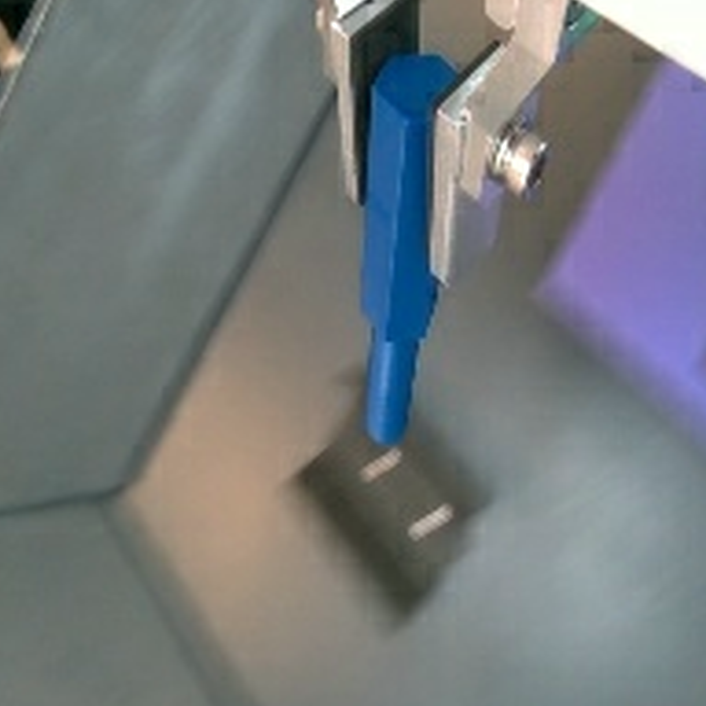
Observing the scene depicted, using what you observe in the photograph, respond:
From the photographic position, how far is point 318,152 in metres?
0.507

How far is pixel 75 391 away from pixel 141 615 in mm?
159

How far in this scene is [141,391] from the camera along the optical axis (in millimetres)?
535

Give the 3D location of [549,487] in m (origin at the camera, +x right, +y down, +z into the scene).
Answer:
(0.140, 0.071, 0.402)

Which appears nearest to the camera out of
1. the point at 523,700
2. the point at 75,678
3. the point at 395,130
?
the point at 395,130

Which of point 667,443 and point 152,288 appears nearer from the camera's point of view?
point 667,443

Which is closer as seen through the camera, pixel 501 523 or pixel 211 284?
pixel 501 523

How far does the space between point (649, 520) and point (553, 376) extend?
0.095 metres

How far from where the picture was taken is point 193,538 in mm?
524

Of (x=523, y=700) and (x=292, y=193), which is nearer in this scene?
(x=523, y=700)

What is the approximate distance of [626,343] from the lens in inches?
13.39

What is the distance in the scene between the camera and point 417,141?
4.84 inches

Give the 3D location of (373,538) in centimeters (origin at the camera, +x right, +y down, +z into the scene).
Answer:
(1.6, 10.4, 43.2)

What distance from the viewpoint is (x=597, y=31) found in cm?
41.6

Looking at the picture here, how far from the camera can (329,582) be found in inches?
18.33

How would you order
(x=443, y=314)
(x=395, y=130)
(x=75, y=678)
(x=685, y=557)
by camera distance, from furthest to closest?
(x=75, y=678)
(x=443, y=314)
(x=685, y=557)
(x=395, y=130)

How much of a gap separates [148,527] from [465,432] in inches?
12.07

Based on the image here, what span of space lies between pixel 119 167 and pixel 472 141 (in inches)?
17.57

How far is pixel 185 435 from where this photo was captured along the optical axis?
0.538m

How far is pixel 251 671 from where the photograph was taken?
48.7 centimetres

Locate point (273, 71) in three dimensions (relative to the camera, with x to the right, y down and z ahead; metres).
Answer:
(-0.067, -0.180, 0.487)

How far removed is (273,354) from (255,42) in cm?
19.9

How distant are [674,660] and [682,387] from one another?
0.138 meters
